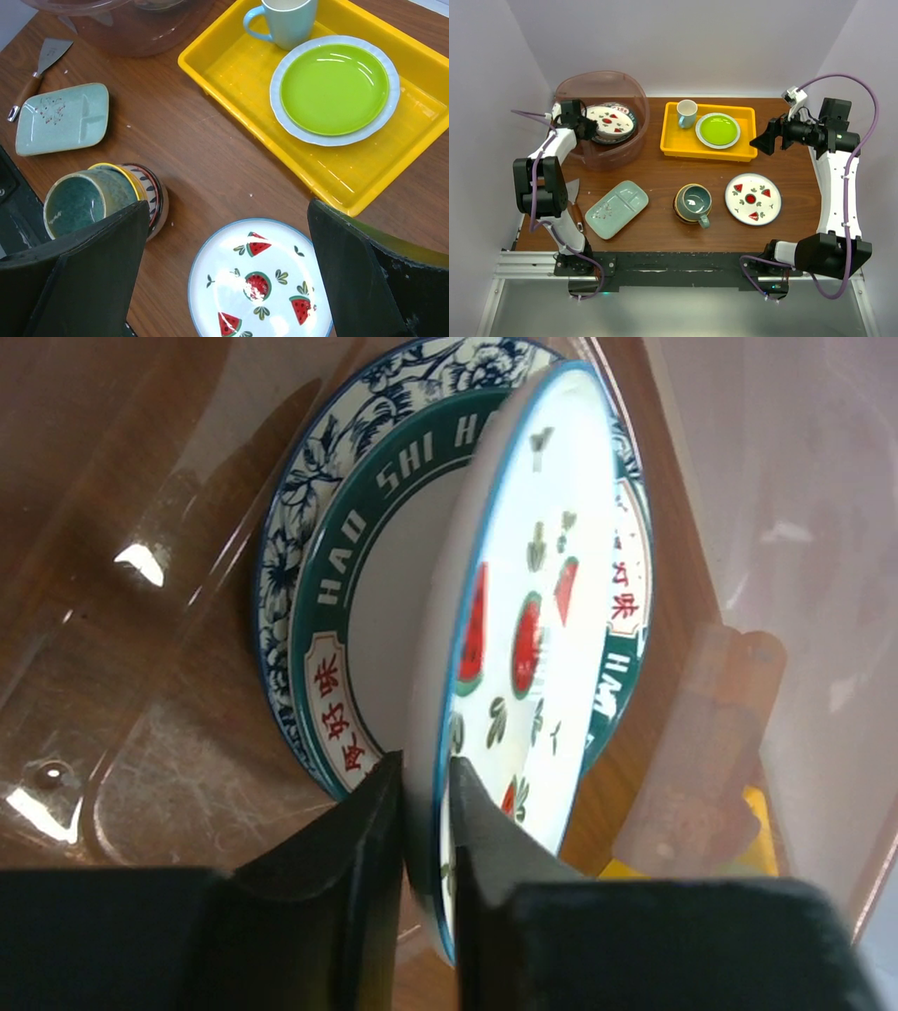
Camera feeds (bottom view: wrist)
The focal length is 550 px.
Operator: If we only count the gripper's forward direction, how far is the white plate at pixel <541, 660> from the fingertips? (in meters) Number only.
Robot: 0.068
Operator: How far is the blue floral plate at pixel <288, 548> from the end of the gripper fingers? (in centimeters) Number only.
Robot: 9.3
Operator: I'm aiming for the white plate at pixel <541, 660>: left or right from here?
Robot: right
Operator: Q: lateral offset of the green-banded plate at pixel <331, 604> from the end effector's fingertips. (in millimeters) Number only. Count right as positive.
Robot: -37
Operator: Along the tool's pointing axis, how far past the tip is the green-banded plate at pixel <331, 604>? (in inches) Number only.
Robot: 2.8
